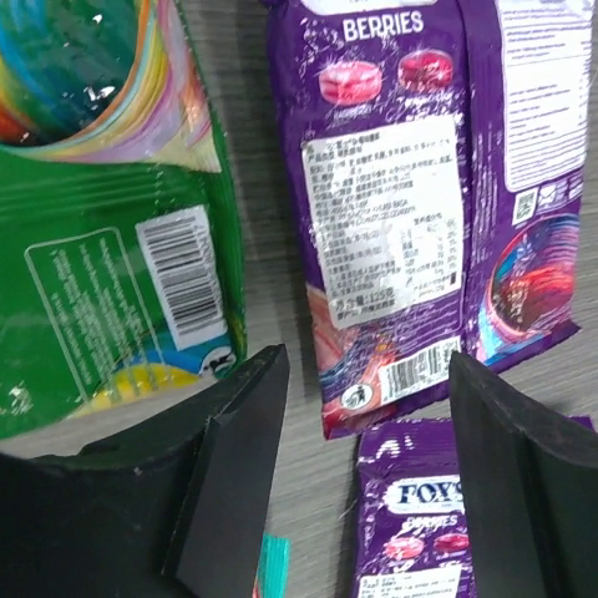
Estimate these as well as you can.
Question: With the photo rotated by one half turn, is the purple packet seen at (368, 74) to the left or right of the green packet seen at (107, 243)?
Answer: Left

Question: To put the green packet seen at (107, 243) on the opposite side of the pink-purple packet seen at (440, 242) in the camera's view, should it be moved left or right?
Answer: Right

Question: Pushing the pink-purple packet seen at (440, 242) from its right side in the image, would it travel toward the middle or the edge of the photo?
Answer: The middle

